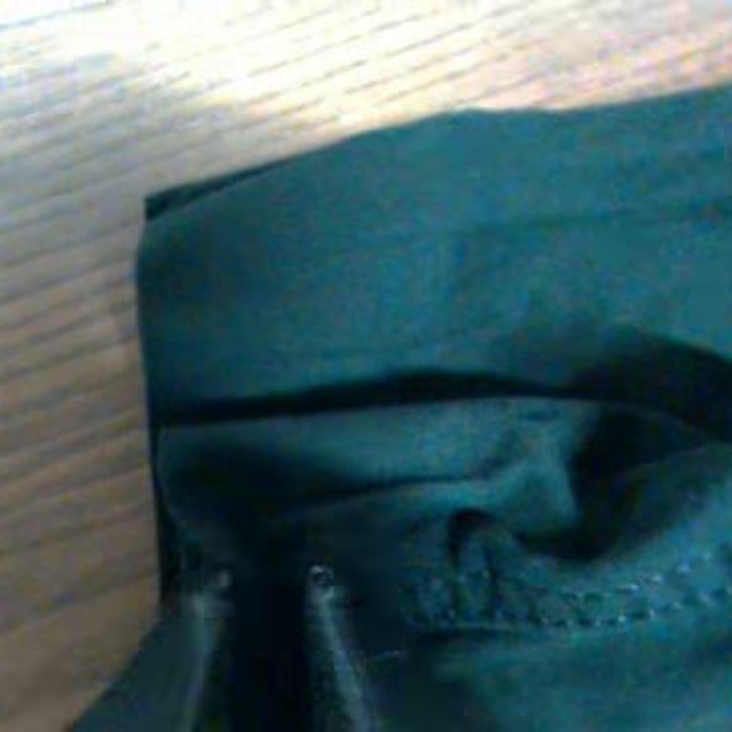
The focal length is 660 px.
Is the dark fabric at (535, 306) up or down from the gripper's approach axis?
up

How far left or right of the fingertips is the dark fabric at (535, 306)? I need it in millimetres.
right by 53 mm

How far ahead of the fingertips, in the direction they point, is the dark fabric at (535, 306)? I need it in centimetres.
5.4 cm

